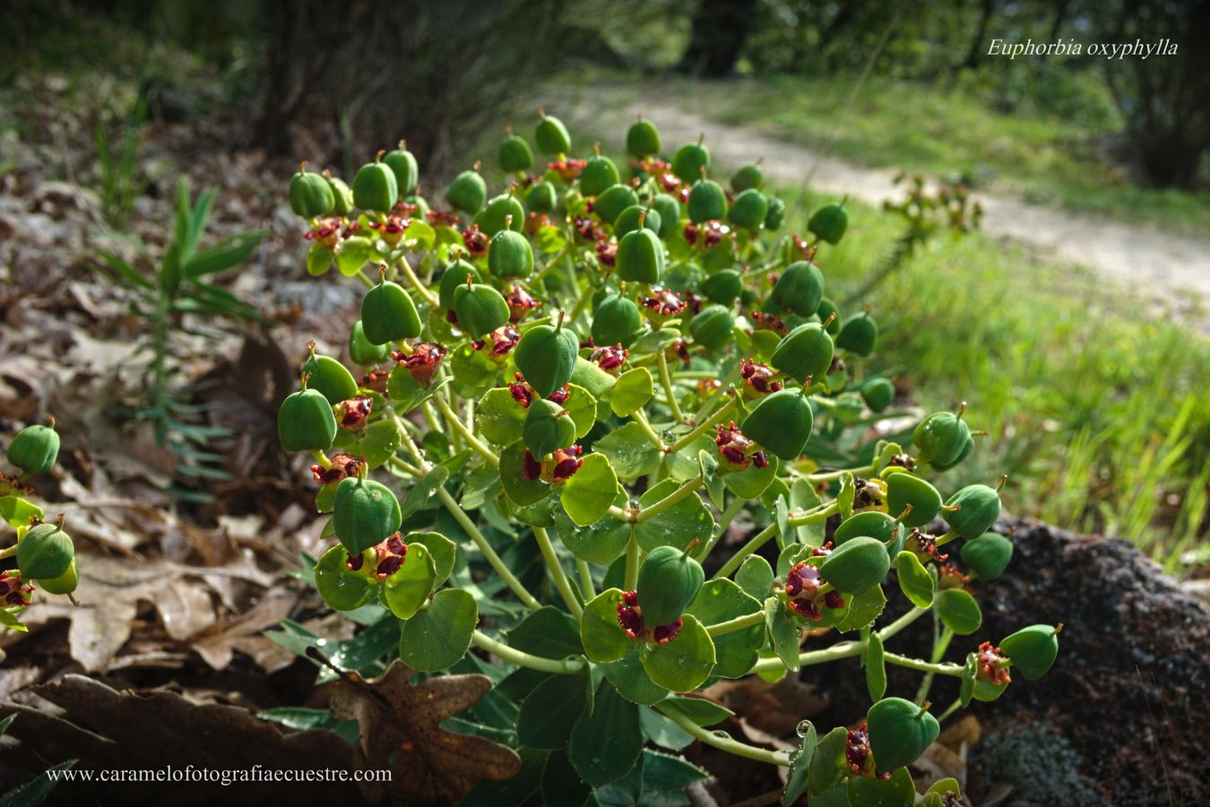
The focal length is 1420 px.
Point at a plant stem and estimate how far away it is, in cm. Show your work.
Location: (725, 741)
Endpoints: (655, 707), (788, 766)
Apparent size = √((788 − 655)² + (766 − 707)²) = 145 px
Actual size ≈ 1.4 cm
Distance = focal length × actual size / apparent size = 1420 × 1.4 / 145 = 13.7 cm
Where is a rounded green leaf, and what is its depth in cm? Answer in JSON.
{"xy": [439, 632], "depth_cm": 13.0}
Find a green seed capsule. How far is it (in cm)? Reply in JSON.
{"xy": [667, 585], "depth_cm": 12.0}
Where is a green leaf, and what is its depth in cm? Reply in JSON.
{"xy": [607, 738], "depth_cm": 14.3}
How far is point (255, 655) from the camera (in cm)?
19.0
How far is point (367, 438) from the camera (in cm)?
13.8
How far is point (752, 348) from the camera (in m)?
0.15
